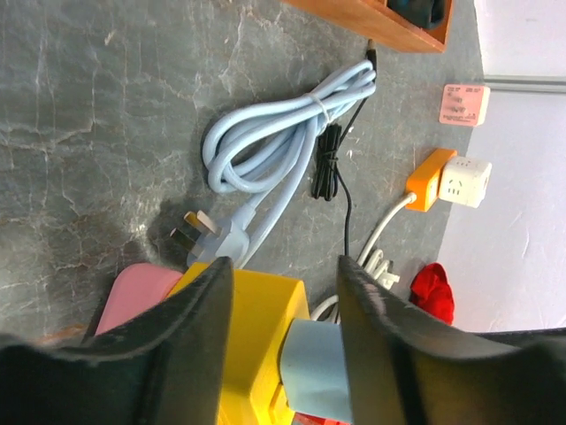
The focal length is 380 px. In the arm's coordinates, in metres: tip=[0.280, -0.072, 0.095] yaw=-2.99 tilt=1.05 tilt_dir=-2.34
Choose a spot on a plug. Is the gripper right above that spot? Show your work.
Plug: at (223, 236)
Spot straight below the gripper: (146, 218)
Error right in the picture ≈ 0.028 m
Error up in the picture ≈ -0.013 m
Picture right, in the arm's axes = (cos(yaw), sin(yaw)) = (cos(-2.99), sin(-2.99)) = (-0.989, -0.151)
Picture up, in the arm's axes = (-sin(yaw), cos(yaw)) = (0.151, -0.989)
Move = error right * picture right + error up * picture up = 0.028 * (-0.989, -0.151) + (-0.013) * (0.151, -0.989) = (-0.030, 0.009) m
Goal = tip + move = (0.280, -0.072) + (-0.030, 0.009) = (0.250, -0.063) m
Distance to move = sqrt((-0.030)^2 + 0.009^2) = 0.031 m
Lined up (within 0.02 m)? 0.031 >= 0.02, so no
